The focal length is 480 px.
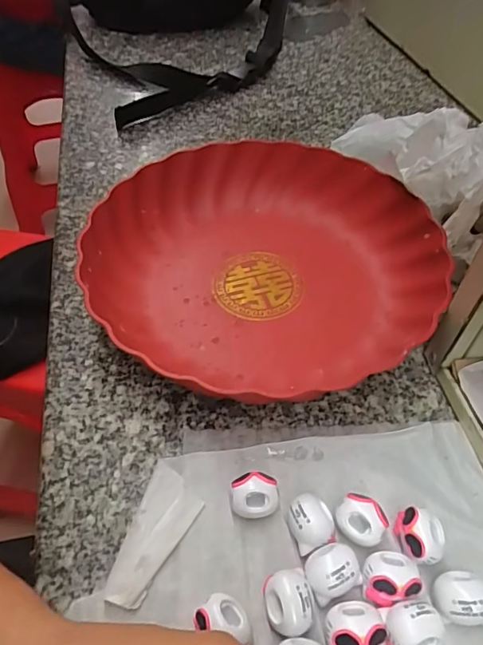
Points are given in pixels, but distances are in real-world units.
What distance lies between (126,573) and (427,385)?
208 millimetres

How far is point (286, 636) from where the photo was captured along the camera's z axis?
0.207m

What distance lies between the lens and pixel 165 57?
660 millimetres

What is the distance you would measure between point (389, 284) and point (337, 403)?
0.110m

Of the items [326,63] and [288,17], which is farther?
[288,17]

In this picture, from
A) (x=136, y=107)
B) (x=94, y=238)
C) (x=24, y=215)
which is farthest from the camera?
(x=24, y=215)

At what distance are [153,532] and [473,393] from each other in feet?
0.637

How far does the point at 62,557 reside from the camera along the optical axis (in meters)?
0.239

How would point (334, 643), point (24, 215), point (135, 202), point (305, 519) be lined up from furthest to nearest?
point (24, 215) > point (135, 202) > point (305, 519) > point (334, 643)

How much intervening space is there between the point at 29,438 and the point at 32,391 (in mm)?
548

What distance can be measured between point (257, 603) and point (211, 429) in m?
0.094

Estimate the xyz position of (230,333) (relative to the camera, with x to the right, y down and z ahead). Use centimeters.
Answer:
(-0.7, 0.7, 33.0)

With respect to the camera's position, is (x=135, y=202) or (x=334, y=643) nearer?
(x=334, y=643)

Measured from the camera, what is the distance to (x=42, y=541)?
0.243 metres

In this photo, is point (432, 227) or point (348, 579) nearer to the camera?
point (348, 579)

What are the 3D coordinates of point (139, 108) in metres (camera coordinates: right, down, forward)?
(-0.111, -0.233, 0.517)

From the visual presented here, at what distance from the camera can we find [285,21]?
0.728 metres

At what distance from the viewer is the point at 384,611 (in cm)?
21.4

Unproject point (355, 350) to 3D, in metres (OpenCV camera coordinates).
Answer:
(0.074, 0.018, 0.311)

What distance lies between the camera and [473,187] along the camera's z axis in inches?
11.62

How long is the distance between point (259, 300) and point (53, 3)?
779 mm

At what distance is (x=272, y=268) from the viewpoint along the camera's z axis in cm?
37.1

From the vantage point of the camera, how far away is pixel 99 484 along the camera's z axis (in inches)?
10.37
